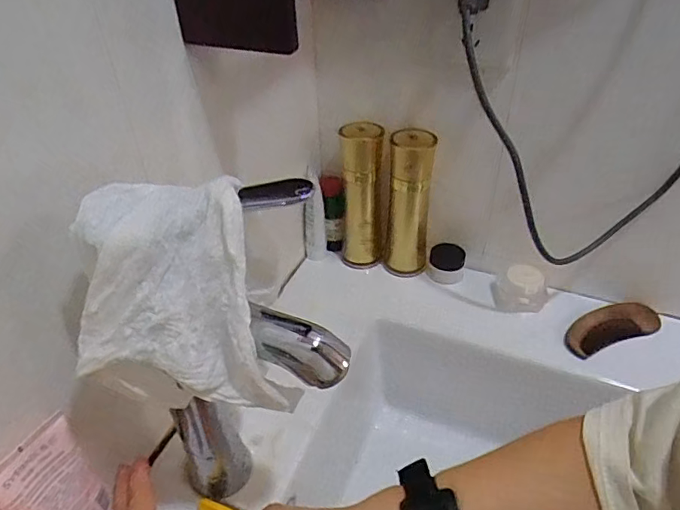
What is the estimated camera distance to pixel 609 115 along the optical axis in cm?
52.1

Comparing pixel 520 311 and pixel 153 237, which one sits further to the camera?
pixel 520 311

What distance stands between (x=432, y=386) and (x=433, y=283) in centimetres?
12.7

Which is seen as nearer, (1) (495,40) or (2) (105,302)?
(2) (105,302)

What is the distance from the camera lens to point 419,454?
0.633 meters

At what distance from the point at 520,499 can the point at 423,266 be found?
1.187 feet

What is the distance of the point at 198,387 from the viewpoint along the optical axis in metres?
0.291

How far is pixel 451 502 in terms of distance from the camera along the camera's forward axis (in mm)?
328

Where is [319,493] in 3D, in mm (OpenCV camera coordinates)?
(-24, 284, 611)

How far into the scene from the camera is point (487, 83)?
1.888ft

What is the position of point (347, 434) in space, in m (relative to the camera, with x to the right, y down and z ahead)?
(0.009, 0.227, 0.648)

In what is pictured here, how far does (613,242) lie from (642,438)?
328mm

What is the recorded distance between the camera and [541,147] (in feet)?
1.818

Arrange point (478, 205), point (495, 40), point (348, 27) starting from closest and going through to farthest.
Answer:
point (495, 40) < point (348, 27) < point (478, 205)

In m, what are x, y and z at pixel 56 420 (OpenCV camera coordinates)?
(-0.184, 0.108, 0.337)

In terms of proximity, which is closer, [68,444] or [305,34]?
[68,444]

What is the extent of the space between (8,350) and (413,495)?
26.7 cm

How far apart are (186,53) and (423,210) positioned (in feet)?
1.065

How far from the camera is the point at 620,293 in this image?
608mm

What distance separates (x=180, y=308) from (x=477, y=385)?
429 mm

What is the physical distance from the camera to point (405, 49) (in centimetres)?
58.6

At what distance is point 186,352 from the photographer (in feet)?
0.928

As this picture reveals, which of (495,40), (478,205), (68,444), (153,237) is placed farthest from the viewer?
(478,205)
